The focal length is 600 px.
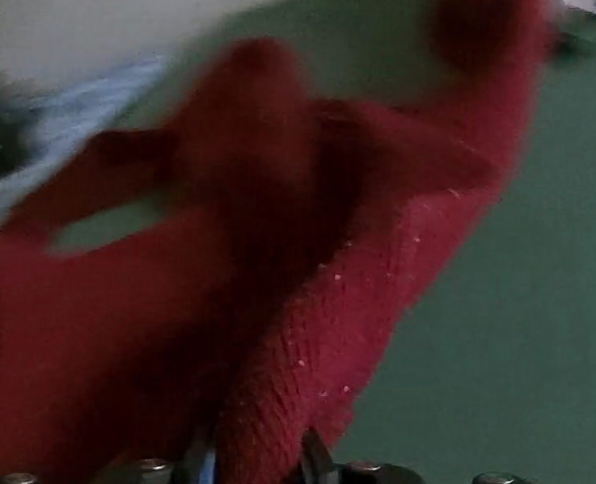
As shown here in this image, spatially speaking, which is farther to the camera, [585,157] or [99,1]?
[99,1]

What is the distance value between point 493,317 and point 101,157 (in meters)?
0.389

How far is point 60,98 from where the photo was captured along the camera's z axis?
103.5 cm

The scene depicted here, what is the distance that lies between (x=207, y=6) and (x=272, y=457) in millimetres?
943

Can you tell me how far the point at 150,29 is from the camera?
3.269 feet

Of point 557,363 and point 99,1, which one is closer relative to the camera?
point 557,363

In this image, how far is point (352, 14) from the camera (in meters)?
0.706

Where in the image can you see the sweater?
(304, 283)

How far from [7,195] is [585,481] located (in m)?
0.785

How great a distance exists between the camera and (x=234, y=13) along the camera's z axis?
93.3cm

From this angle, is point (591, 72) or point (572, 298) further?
point (591, 72)

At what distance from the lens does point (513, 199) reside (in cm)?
32.6

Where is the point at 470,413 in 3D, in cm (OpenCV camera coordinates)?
(7.3, 7.1, 23.5)

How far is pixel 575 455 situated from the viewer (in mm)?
202

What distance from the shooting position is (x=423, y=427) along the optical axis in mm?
240

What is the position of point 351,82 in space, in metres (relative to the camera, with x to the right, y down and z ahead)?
(0.051, -0.150, 0.542)

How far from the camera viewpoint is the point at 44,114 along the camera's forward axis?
3.234ft

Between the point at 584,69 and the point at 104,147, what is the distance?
1.363ft
